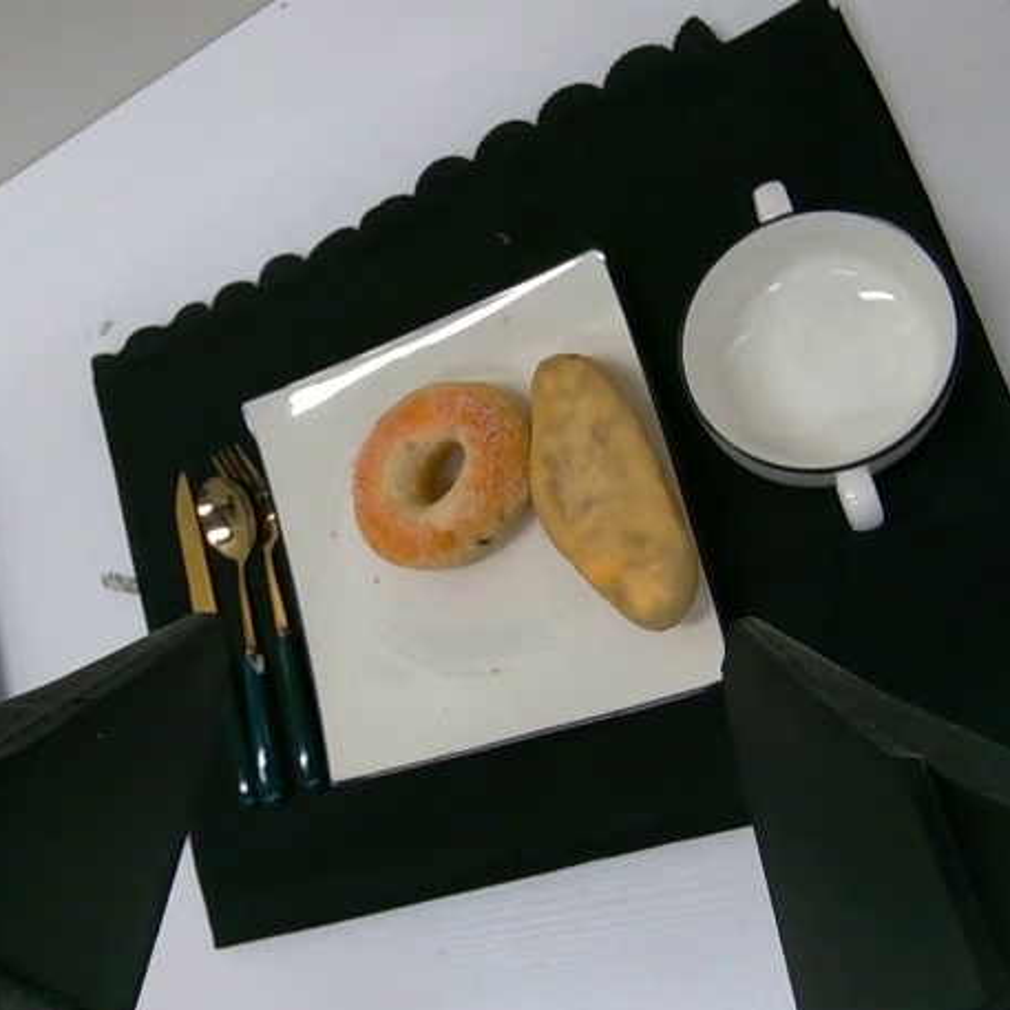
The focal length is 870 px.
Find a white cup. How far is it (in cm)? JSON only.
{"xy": [823, 321], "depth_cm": 37.0}
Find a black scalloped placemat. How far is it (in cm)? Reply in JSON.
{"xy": [969, 608], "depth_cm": 35.1}
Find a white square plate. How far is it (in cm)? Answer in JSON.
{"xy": [493, 650], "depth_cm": 42.2}
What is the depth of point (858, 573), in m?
0.369
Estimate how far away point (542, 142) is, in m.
0.444
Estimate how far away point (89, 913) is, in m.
0.103
